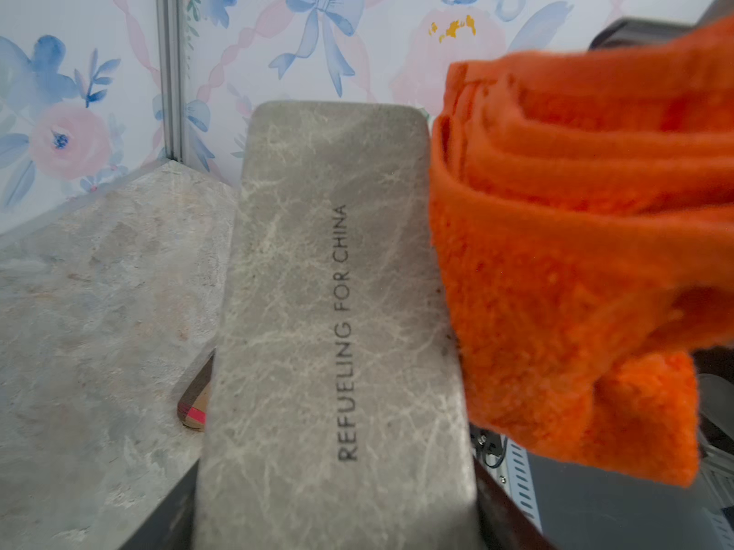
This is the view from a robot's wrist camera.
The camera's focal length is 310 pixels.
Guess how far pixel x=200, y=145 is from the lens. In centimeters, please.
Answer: Estimated at 73.3cm.
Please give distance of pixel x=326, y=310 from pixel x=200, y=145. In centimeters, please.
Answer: They're about 82.8cm apart.
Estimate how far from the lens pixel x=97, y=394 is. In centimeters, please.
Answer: Somewhere near 32.8cm.
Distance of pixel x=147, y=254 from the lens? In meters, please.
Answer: Looks like 0.485m.
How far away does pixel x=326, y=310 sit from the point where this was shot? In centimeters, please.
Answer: Approximately 8.0cm.
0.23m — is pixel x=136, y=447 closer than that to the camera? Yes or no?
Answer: No.
